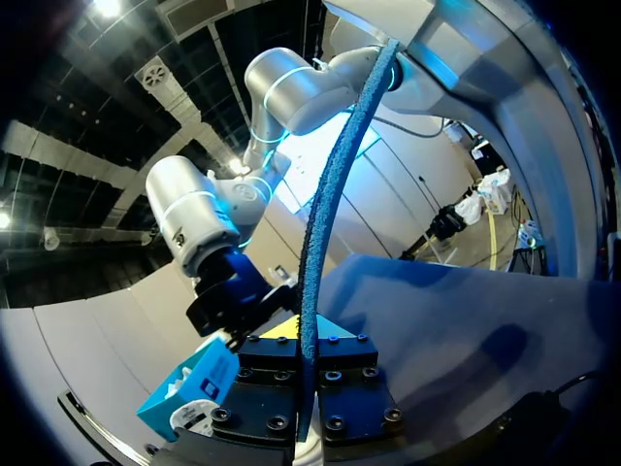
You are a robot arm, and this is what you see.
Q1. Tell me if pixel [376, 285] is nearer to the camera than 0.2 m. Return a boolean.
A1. false

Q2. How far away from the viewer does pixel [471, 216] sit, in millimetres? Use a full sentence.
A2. From the viewpoint of this photo, pixel [471, 216] is 1631 mm away.

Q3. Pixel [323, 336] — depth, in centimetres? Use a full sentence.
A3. Looking through the camera, pixel [323, 336] is about 8.7 cm away.

